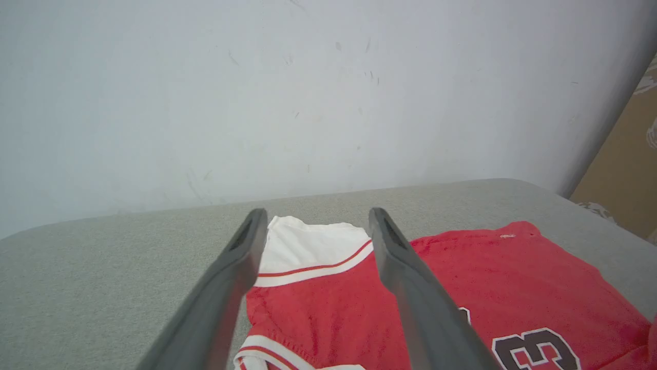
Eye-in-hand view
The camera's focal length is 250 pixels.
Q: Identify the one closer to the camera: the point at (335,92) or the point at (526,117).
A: The point at (335,92) is in front.
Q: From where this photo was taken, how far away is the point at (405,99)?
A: Roughly 58.2 cm from the viewpoint.
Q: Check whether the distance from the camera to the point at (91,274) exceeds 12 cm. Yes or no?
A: yes
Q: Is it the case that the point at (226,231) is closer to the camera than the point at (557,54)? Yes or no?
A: yes
